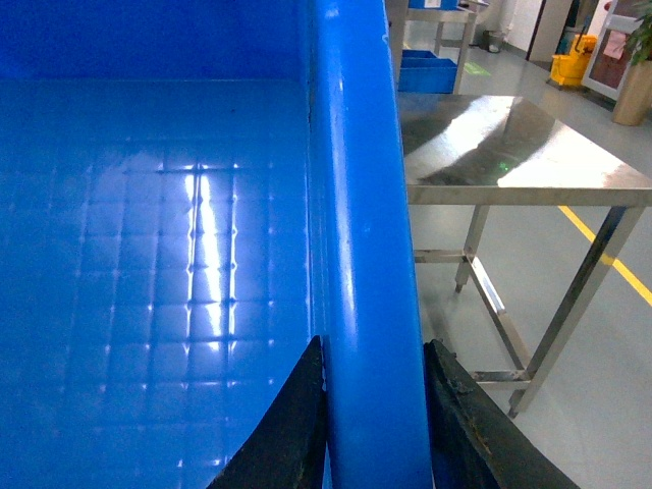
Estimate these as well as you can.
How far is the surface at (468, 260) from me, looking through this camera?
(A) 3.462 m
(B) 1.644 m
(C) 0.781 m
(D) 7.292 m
(B) 1.644 m
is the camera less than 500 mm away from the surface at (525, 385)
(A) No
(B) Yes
(A) No
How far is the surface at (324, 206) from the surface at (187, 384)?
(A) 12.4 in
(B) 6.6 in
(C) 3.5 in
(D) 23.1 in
(B) 6.6 in
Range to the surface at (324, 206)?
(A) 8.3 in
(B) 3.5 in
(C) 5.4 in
(B) 3.5 in
